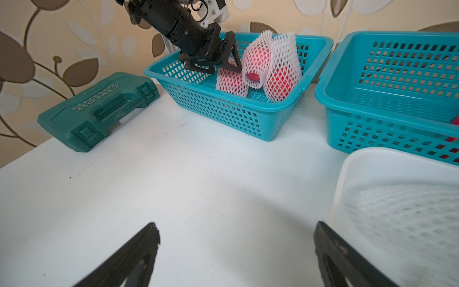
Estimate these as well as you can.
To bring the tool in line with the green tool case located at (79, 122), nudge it left.
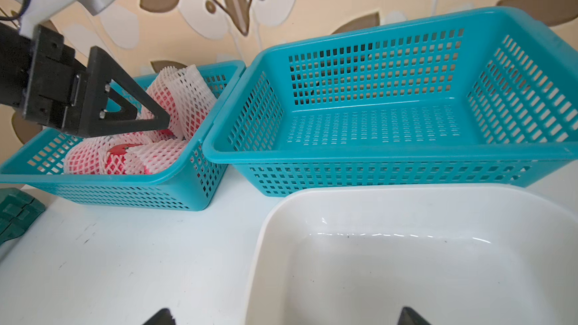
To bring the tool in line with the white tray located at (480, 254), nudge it right.
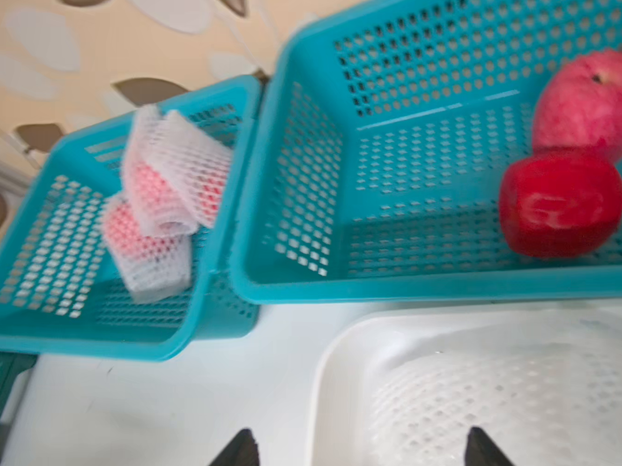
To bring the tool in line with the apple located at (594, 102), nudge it right.
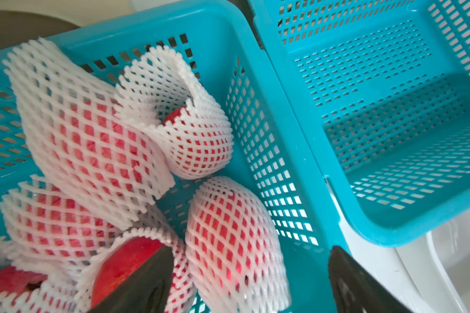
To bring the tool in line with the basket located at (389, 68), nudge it right.
